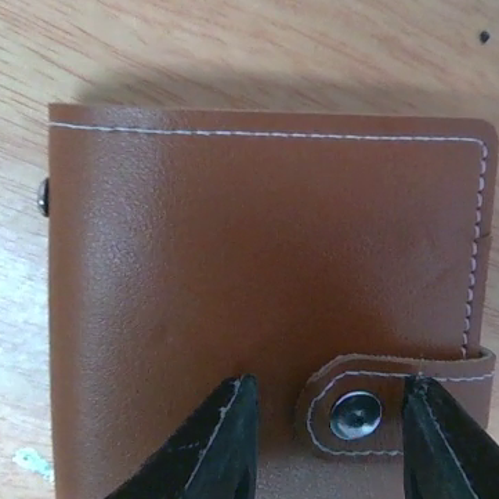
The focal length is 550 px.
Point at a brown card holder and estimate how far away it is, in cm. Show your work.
Location: (261, 246)
Edge pixels: (49, 324), (480, 330)
Size in the image = √((480 − 49)² + (330 − 324)²) = 431 px
True size ≈ 7.6 cm
Depth = focal length × true size ÷ size in the image = 550 × 7.6 ÷ 431 = 9.7 cm
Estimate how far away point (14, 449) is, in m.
0.106
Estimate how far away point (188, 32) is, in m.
0.098
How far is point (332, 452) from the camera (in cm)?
9.5
